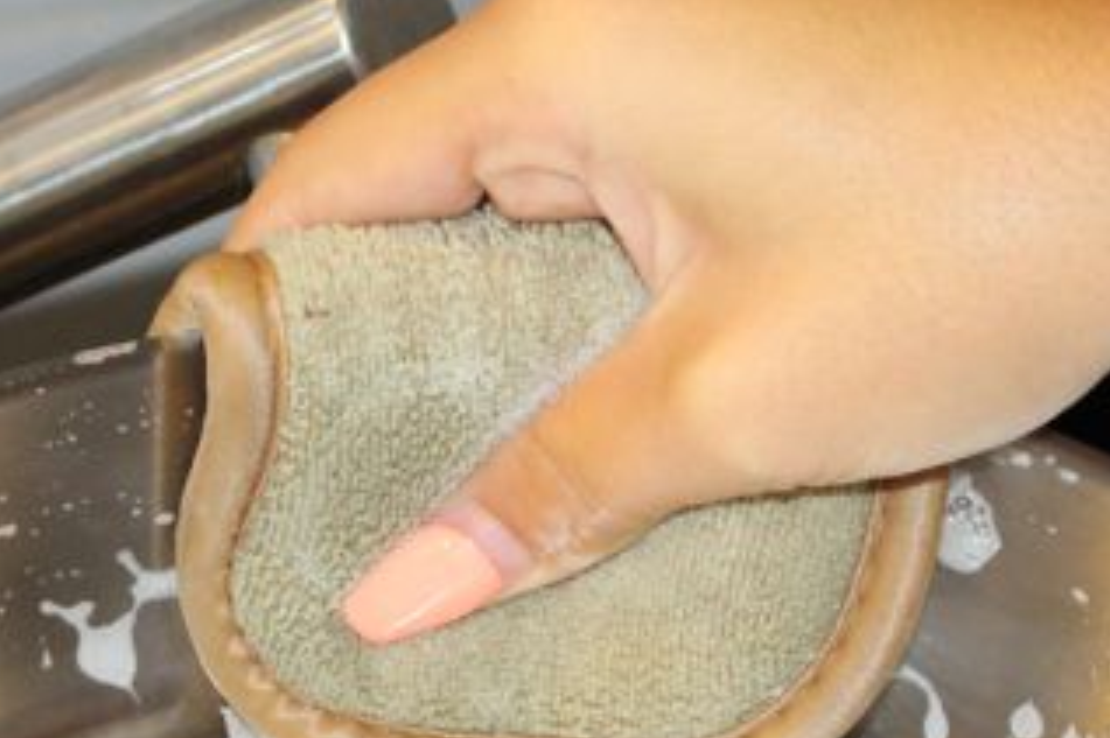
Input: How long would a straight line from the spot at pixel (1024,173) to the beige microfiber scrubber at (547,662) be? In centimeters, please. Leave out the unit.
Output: 9.5
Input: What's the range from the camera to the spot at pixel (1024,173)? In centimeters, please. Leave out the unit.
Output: 60.6
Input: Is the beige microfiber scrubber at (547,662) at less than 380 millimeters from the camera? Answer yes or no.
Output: No
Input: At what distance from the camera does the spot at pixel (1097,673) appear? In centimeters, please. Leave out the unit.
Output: 68.4
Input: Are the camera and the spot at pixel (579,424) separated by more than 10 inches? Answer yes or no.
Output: Yes
